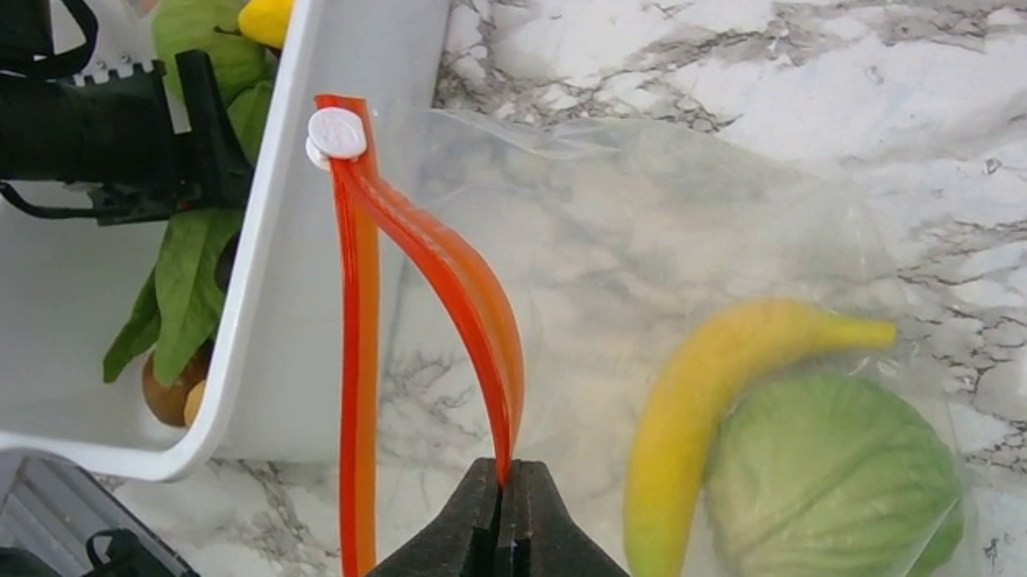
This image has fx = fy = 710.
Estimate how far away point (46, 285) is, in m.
0.538
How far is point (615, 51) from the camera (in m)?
0.455
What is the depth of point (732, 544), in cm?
27.5
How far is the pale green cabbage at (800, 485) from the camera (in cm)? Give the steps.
True size ≈ 9.1 cm
Edges: (707, 485), (962, 485)
Size in pixels = 962 - 707 = 255 px
Depth = focal length * true size / size in pixels = 710 * 9.1 / 255 = 25.3 cm
